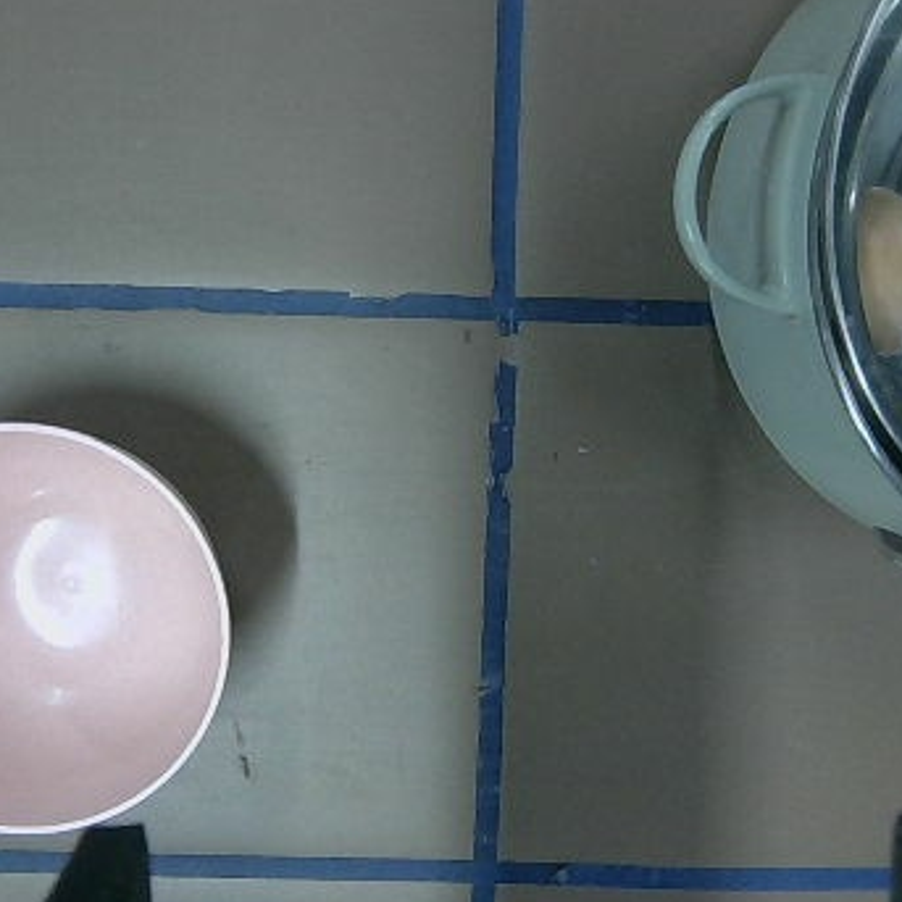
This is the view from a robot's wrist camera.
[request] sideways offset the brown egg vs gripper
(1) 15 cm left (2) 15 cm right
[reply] (2) 15 cm right
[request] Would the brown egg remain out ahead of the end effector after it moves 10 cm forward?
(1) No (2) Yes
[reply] (2) Yes
